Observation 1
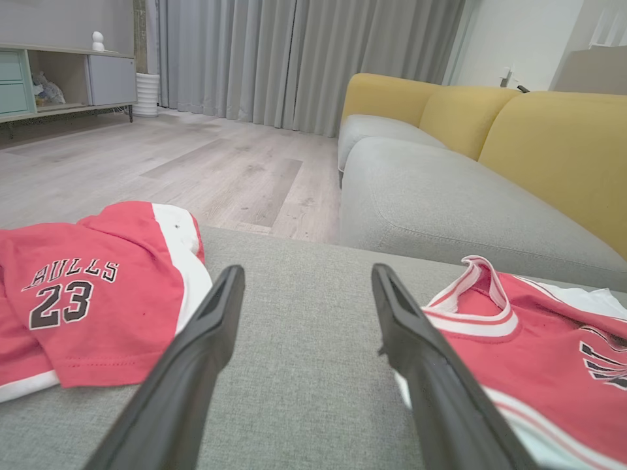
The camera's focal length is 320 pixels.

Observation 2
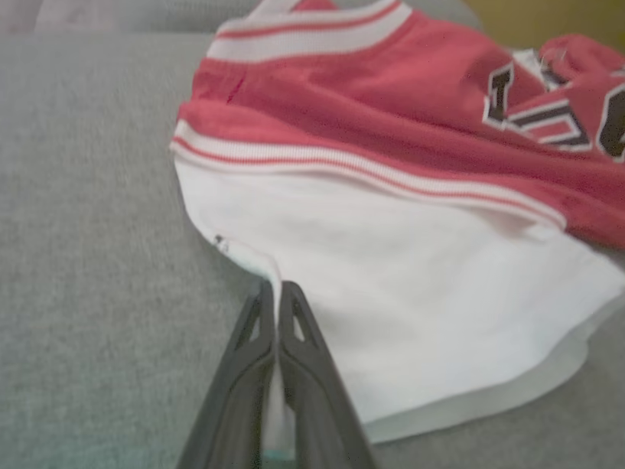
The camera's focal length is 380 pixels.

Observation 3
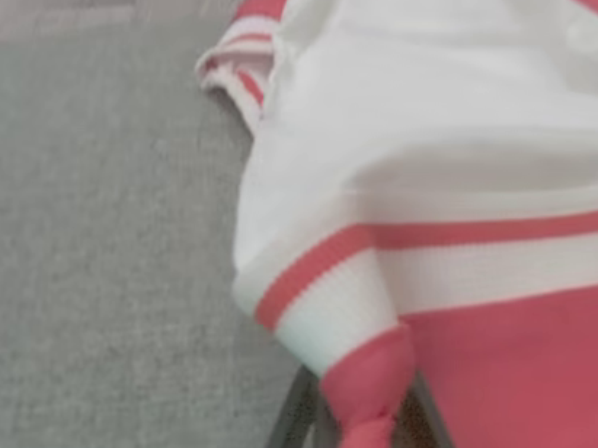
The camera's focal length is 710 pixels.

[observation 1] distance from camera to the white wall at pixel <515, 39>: 2.0 m
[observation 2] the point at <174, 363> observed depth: 0.1 m
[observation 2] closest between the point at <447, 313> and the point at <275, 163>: The point at <447, 313>
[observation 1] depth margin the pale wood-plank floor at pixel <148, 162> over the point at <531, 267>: 1.1 m
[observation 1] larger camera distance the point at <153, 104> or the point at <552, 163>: The point at <153, 104>
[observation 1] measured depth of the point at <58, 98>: 2.0 m
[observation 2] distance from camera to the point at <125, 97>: 0.2 m
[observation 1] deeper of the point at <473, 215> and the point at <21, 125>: The point at <21, 125>
